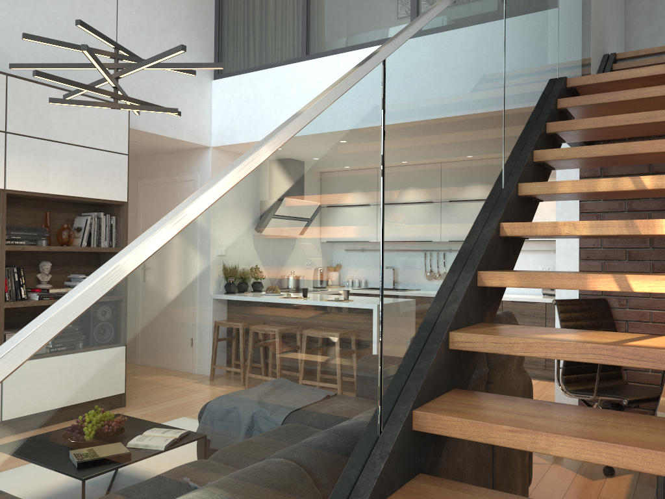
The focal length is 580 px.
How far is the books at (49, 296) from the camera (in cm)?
435.9
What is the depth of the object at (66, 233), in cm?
445.8
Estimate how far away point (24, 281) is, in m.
4.17
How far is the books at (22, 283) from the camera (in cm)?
416.6
